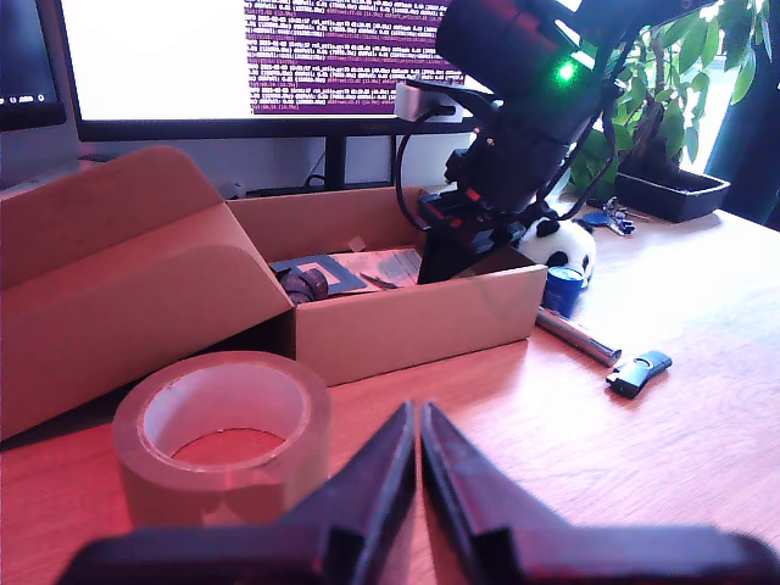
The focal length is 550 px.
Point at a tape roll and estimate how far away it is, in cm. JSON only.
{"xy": [210, 393], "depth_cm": 31.7}
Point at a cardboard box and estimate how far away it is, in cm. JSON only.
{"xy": [193, 273], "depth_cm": 30.7}
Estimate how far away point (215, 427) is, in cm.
33.2
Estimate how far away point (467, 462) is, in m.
0.098
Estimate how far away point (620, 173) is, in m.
0.796
